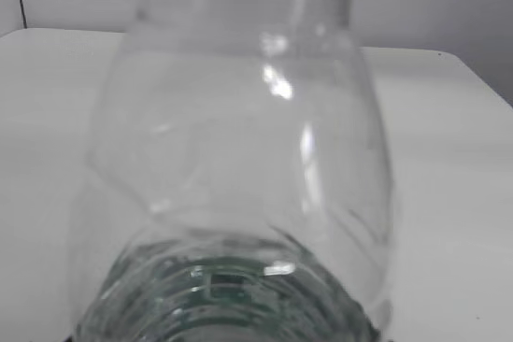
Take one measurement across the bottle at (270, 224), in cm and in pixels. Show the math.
Real span ≈ 20.2 cm
Opposite edges: (71, 224), (390, 224)
Apparent span = 390 − 71 = 319 px
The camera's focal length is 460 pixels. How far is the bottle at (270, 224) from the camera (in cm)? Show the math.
Depth = focal length × real span ÷ apparent span = 460 × 20.2 ÷ 319 = 29.1 cm
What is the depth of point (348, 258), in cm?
26.9
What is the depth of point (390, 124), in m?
0.423
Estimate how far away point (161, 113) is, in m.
0.410
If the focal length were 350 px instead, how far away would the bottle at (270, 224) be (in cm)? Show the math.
Depth = focal length × real span ÷ apparent span = 350 × 20.2 ÷ 319 = 22.2 cm
